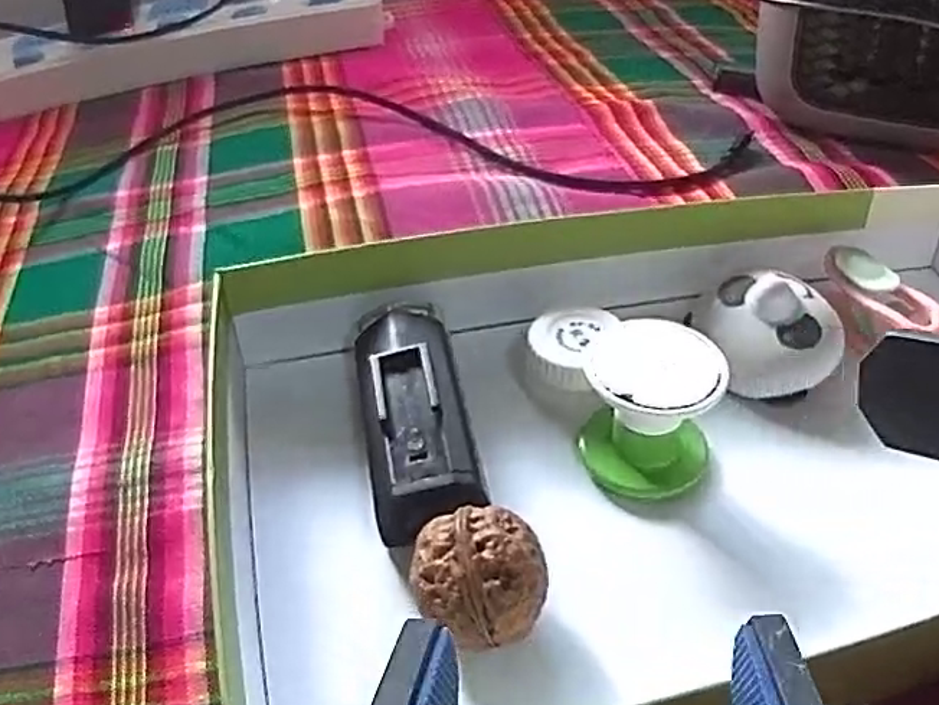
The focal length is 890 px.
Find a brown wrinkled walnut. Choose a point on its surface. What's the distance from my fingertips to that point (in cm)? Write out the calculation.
Where the fingertips would meet: pixel (589, 648), depth ≈ 13.1 cm
Brown wrinkled walnut: pixel (475, 570), depth ≈ 17.3 cm
Forward = object depth - fingertip depth = 17.3 - 13.1 = 4.2 cm
Right of the fingertips ≈ -2.3 cm
Down from the fingertips ≈ -0.5 cm
Total distance = √(forward² + right² + down²) = √(4.2² + (-2.3)² + (-0.5)²) = 4.8 cm
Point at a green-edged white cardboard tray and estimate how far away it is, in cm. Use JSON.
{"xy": [899, 570], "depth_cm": 20.7}
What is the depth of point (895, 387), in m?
0.13
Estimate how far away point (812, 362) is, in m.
0.24
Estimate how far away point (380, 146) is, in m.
0.34
